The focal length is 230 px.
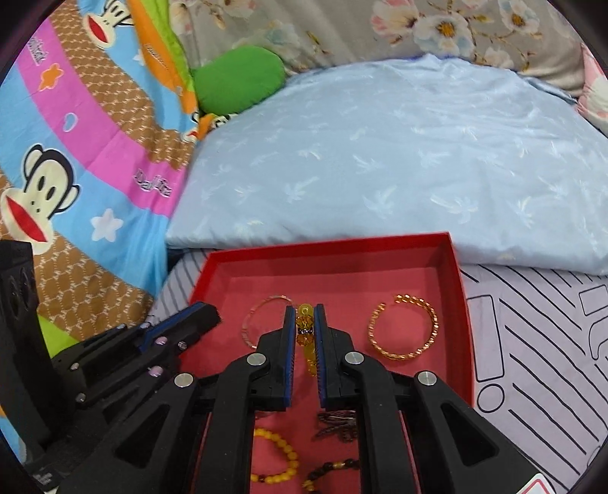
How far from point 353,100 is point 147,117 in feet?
1.569

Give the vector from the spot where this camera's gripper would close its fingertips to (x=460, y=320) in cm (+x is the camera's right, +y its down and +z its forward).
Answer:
(10.6, 0.8, 0.4)

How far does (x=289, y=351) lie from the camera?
0.084 metres

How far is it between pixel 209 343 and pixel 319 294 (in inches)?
5.22

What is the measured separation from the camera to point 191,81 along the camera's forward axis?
59.3 centimetres

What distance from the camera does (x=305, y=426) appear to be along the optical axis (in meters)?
0.154

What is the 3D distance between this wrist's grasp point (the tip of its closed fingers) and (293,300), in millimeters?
104

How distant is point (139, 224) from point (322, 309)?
1.313 feet

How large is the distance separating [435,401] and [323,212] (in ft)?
0.702

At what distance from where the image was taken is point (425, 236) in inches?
6.81

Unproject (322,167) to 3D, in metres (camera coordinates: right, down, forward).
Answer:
(0.023, -0.118, 0.297)

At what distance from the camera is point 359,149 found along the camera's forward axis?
298 mm

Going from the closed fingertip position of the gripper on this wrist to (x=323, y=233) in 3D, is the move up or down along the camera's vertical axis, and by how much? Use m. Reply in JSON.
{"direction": "up", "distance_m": 0.058}

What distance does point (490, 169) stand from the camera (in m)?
0.204

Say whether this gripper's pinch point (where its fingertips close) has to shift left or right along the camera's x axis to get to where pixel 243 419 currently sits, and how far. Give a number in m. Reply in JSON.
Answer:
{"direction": "left", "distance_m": 0.018}

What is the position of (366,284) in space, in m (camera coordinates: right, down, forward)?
(0.058, 0.027, 0.215)

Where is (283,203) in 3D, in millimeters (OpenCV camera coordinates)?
(-26, -62, 275)

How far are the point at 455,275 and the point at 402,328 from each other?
0.207ft

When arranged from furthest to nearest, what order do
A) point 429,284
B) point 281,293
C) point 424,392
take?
point 281,293, point 429,284, point 424,392

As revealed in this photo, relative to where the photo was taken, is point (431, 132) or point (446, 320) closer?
point (446, 320)

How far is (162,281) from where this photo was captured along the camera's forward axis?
1.102 feet

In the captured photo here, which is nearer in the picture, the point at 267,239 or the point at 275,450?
the point at 275,450

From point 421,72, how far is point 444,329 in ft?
2.339

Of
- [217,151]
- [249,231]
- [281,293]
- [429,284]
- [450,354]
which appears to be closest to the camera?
[450,354]

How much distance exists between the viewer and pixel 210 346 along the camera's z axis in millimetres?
229

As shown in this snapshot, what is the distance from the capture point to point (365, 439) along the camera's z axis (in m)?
0.045

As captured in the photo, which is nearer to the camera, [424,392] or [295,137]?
[424,392]
